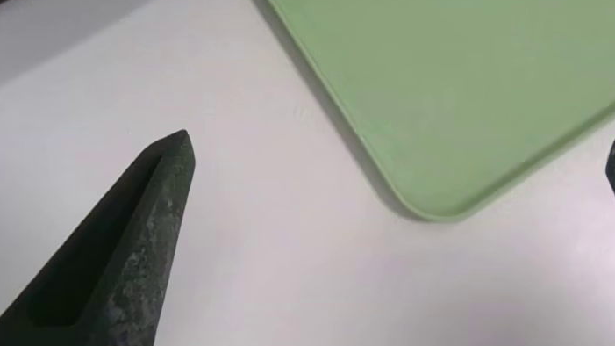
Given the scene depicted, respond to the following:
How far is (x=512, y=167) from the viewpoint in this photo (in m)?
0.348

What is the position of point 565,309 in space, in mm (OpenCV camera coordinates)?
(159, 84, 335)

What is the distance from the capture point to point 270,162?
35.5cm

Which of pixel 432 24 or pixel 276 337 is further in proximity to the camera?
pixel 432 24

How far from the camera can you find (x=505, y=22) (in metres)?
0.362

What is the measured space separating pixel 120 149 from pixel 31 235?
7.3 centimetres

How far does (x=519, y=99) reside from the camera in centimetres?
35.4

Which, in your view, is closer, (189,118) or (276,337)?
(276,337)

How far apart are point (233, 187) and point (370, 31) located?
0.435 feet

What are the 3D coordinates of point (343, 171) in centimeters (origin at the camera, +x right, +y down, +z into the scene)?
(2.3, -0.1, 35.3)

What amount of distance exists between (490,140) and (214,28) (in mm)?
191

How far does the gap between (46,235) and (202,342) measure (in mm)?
114

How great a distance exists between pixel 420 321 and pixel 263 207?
0.386 feet

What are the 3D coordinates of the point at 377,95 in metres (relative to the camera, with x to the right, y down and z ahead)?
(0.045, -0.049, 0.358)

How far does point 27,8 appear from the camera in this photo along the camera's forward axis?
0.376 metres

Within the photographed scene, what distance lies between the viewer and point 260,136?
0.358 m

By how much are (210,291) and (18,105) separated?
167 mm

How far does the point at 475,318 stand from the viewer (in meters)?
0.336

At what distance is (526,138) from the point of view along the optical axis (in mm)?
350

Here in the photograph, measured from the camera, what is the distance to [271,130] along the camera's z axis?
1.175ft
